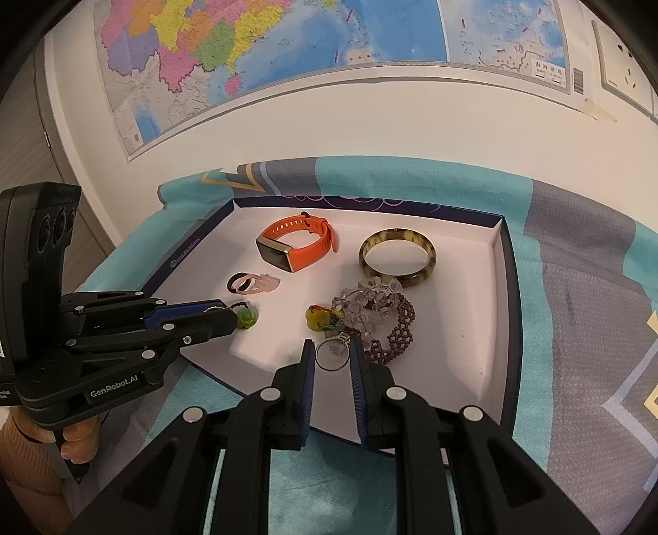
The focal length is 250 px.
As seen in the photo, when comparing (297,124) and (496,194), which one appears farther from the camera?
(297,124)

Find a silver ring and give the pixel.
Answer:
[332, 353]

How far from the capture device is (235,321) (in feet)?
0.524

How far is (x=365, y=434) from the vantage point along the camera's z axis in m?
0.067

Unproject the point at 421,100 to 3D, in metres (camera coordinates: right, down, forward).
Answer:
(0.093, -0.188, 0.194)

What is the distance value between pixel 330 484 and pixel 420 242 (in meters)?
0.188

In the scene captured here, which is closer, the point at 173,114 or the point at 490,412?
the point at 490,412

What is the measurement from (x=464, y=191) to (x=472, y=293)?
0.127 meters

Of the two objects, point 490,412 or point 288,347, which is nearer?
point 490,412

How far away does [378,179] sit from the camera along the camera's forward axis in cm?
26.3

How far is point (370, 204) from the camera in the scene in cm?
21.9

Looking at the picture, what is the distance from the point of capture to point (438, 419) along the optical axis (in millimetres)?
69

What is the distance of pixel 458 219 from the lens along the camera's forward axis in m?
0.190

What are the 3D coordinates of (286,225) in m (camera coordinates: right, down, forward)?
(-0.045, -0.059, 0.245)

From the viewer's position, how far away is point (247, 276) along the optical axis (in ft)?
0.691

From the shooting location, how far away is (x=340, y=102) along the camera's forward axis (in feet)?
0.761

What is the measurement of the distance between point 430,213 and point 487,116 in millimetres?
130

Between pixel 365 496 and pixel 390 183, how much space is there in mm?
278
